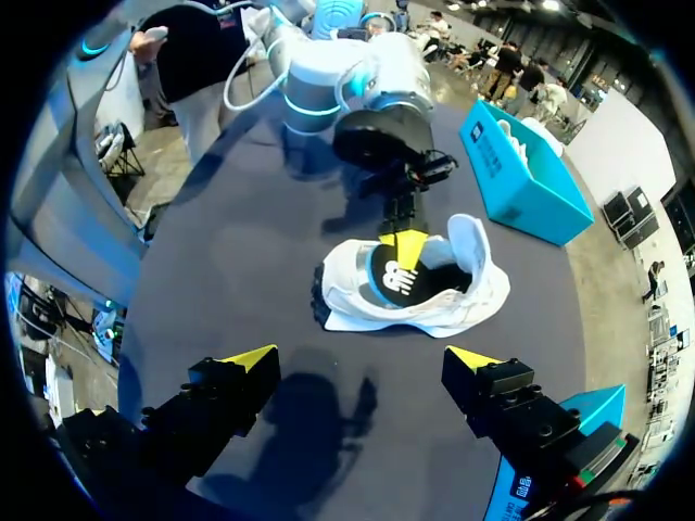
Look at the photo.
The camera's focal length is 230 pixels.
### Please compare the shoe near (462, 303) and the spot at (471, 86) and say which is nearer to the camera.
The shoe near (462, 303).

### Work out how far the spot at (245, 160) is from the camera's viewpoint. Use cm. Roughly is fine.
38 centimeters.

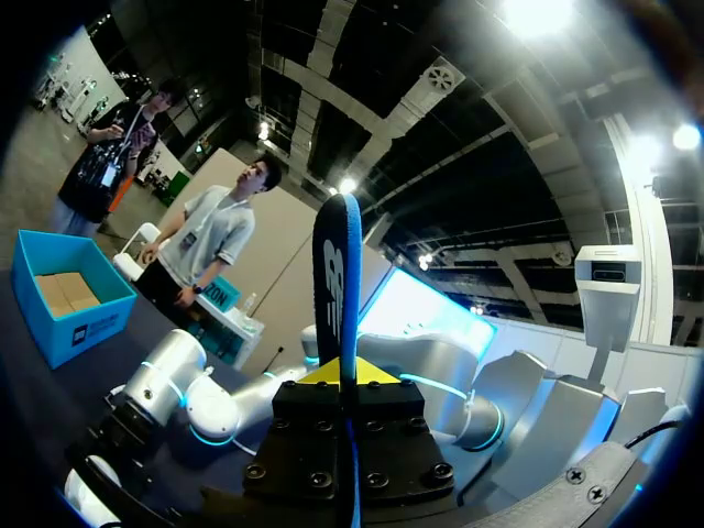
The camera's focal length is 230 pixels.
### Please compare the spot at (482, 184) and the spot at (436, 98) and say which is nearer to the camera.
The spot at (436, 98).

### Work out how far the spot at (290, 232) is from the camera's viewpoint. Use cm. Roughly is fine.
217 centimeters.

